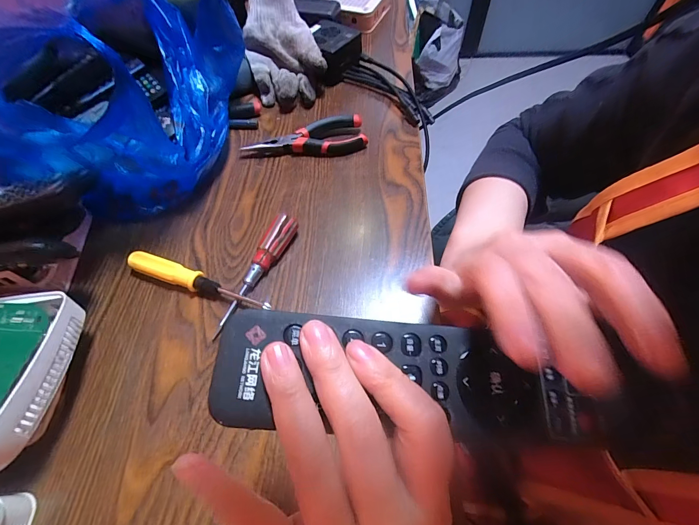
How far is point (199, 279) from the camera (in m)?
0.32
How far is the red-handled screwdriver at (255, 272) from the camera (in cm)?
32.8
